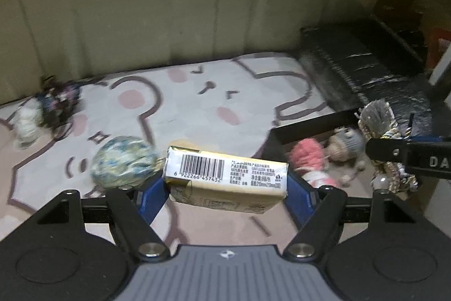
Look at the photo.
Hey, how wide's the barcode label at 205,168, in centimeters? 1.2 centimeters
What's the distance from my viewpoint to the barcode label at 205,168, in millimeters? 139 millimeters
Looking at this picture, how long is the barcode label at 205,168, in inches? 0.9 inches
